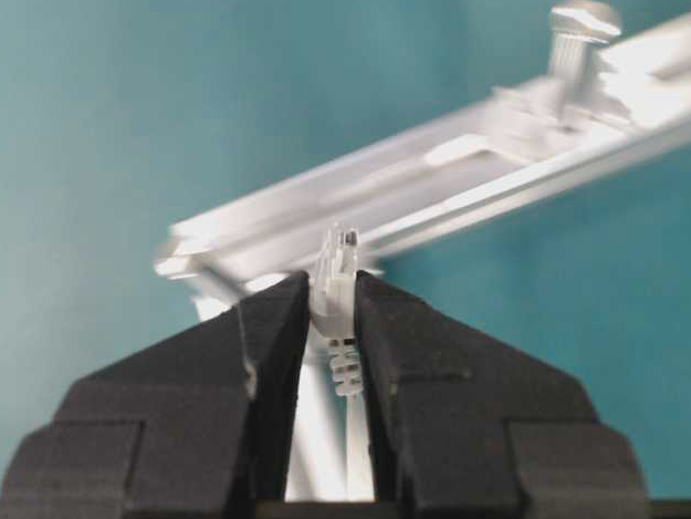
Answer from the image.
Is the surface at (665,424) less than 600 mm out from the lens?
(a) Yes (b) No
(a) Yes
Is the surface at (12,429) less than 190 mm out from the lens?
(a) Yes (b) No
(b) No
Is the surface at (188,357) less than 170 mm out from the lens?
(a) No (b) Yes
(b) Yes
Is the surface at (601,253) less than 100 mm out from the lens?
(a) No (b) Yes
(a) No
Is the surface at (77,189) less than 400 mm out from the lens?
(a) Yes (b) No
(a) Yes
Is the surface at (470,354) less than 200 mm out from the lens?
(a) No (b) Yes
(b) Yes
